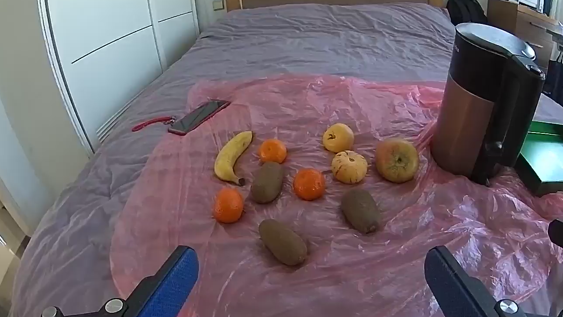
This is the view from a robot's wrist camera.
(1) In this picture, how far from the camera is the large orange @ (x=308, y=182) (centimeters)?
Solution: The large orange @ (x=308, y=182) sits about 36.7 centimeters away.
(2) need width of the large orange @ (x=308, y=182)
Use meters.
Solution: I'd put it at 0.043 meters.
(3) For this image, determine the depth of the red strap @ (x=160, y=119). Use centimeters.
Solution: The red strap @ (x=160, y=119) sits about 60.0 centimeters away.
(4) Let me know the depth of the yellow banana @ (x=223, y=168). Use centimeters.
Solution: 41.3 centimeters.
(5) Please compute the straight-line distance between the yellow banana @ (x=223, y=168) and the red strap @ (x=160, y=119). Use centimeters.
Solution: roughly 33.0 centimeters
